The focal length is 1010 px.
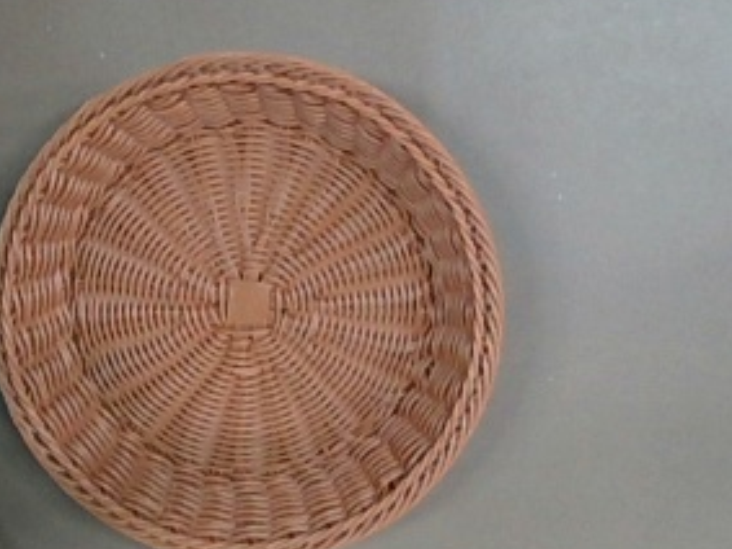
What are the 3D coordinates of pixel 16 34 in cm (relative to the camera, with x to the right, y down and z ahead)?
(-21.1, -14.5, 59.8)

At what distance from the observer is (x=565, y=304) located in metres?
0.630

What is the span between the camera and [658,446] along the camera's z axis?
2.111ft

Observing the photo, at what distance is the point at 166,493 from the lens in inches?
23.71

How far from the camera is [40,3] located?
1.958 ft

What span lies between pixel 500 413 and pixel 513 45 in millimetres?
228

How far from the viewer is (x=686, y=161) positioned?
2.042ft

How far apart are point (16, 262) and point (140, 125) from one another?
10.5cm

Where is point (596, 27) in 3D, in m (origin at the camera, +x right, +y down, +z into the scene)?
(0.139, -0.150, 0.610)

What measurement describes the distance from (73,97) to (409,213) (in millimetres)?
216

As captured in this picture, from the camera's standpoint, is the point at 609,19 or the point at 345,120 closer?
the point at 345,120

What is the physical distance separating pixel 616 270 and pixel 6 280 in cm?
36.5

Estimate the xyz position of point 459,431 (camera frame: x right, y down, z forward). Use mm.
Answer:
(53, 90, 578)

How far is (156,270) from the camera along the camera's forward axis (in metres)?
0.603

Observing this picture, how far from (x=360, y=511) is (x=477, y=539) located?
0.099m

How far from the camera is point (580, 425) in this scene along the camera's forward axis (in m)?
0.640

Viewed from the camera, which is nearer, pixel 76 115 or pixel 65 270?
pixel 76 115

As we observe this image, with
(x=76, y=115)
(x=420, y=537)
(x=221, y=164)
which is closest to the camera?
(x=76, y=115)

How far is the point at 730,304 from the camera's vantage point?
0.634m

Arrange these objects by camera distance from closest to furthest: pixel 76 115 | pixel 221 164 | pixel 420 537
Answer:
pixel 76 115 → pixel 221 164 → pixel 420 537

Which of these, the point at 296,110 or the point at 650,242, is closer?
the point at 296,110

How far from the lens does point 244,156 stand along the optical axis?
59.6 cm

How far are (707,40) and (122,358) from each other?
1.330ft
